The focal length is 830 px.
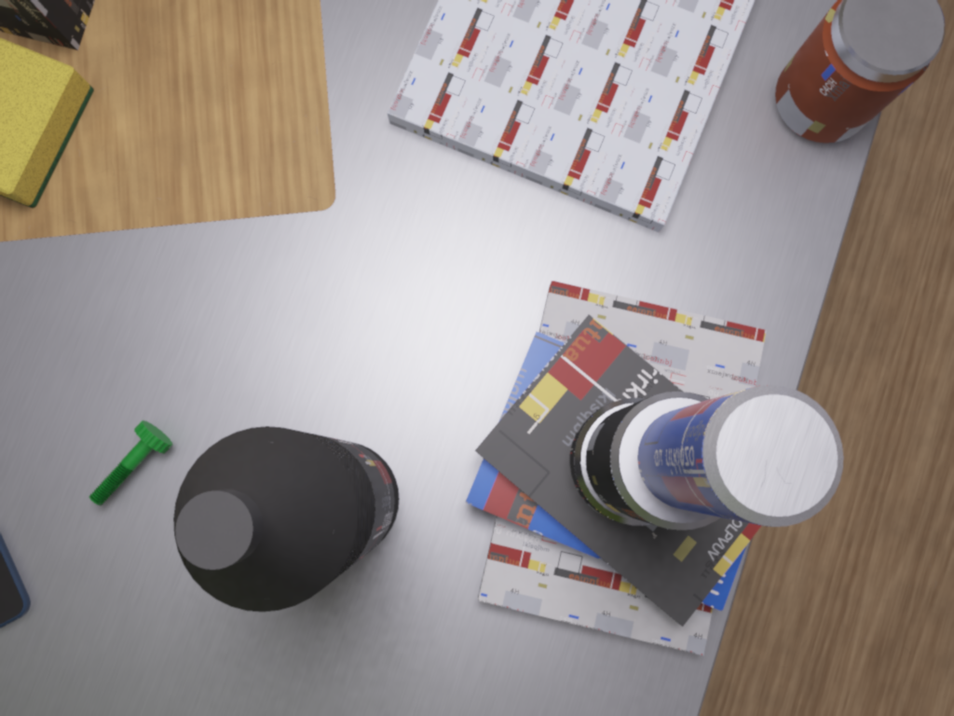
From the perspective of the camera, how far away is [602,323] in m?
0.628

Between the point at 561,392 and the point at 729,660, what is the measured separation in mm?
820

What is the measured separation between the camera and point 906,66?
0.552m

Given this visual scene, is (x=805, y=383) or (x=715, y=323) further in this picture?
(x=805, y=383)

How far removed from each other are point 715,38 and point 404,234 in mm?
291

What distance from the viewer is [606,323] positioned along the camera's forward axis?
2.059 ft

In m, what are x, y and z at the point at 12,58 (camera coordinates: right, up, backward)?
(-0.356, 0.230, -0.634)

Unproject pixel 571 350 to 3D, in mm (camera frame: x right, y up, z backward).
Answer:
(68, 6, -594)

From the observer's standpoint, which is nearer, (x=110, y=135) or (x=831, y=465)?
(x=831, y=465)

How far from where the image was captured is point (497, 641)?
0.615m

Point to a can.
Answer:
(744,457)

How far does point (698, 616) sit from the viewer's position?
600 mm

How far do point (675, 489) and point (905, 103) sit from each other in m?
1.232

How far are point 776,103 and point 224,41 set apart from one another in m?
0.450

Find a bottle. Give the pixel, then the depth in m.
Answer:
(280, 515), 0.352 m

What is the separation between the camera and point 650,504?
0.437 m

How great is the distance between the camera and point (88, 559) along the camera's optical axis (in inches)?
24.49

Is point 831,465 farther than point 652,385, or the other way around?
point 652,385

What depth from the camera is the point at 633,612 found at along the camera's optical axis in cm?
60.0
